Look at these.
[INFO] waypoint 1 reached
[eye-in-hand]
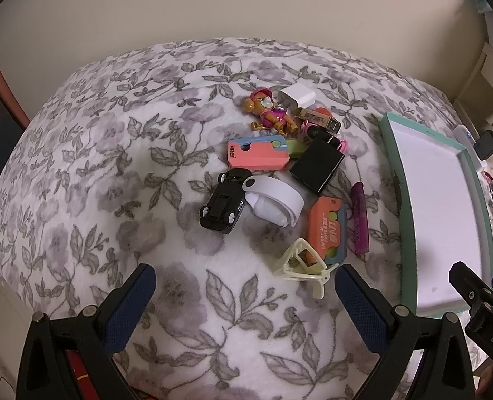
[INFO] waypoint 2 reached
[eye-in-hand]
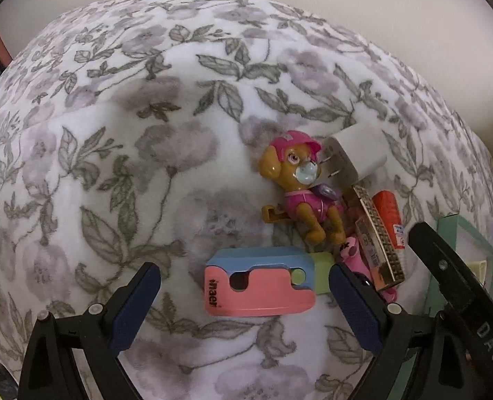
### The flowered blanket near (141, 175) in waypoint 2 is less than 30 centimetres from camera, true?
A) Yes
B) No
A)

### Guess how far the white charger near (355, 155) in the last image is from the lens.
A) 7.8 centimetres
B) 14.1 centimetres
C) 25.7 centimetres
B)

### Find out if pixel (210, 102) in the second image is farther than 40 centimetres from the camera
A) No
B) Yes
A)

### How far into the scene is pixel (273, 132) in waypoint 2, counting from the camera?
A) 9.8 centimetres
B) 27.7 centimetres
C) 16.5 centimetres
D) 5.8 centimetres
C)

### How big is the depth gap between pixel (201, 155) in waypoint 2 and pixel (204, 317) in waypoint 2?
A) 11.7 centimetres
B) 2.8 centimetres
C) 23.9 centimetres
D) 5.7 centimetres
B)

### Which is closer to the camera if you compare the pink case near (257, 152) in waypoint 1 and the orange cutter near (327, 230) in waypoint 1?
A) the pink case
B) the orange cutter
B)

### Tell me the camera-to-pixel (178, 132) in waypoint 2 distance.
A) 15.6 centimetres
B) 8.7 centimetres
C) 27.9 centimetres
A)

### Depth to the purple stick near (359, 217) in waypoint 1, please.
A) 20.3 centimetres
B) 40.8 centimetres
A)

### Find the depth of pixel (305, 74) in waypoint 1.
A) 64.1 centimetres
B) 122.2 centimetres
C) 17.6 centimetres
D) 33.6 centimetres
D)

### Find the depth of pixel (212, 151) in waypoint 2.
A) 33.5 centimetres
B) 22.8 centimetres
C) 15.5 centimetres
C)

